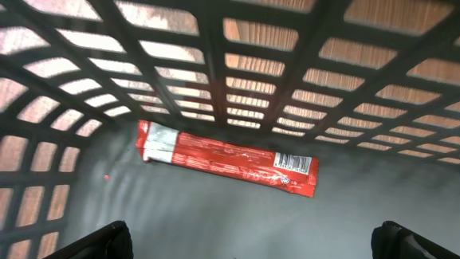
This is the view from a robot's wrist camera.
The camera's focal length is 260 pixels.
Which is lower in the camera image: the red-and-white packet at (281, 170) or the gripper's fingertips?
the gripper's fingertips
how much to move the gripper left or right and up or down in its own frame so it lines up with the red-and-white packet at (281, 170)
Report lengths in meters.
right 0.022m; down 0.045m
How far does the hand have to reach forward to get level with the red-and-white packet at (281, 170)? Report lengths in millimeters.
117mm
